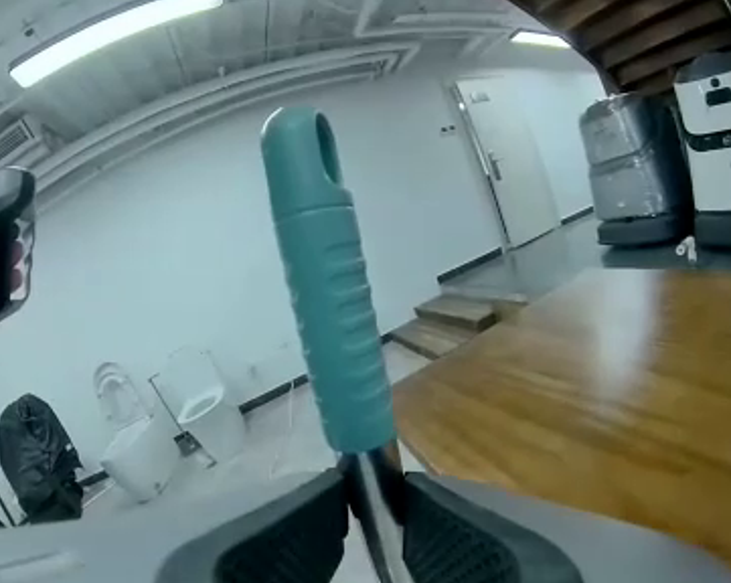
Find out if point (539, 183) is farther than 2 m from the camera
Yes.
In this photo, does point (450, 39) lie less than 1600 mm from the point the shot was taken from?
No.
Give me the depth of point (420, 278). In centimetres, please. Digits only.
300.5
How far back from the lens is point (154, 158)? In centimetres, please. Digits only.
230.8
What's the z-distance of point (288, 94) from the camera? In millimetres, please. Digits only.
2590
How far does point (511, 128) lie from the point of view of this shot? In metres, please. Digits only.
3.203
